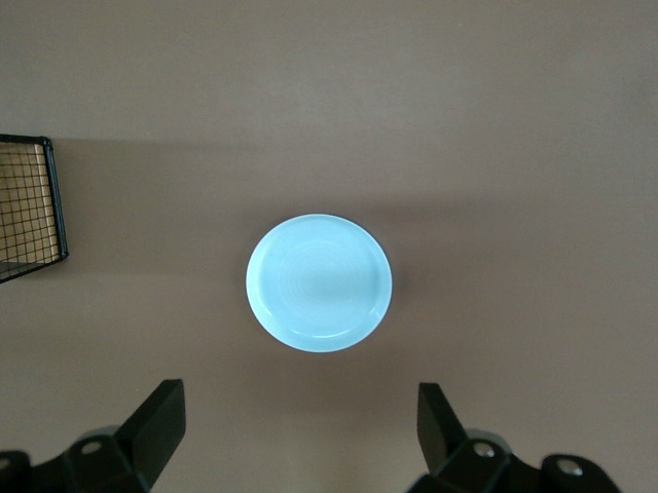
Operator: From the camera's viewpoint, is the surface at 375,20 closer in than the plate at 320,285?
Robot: yes
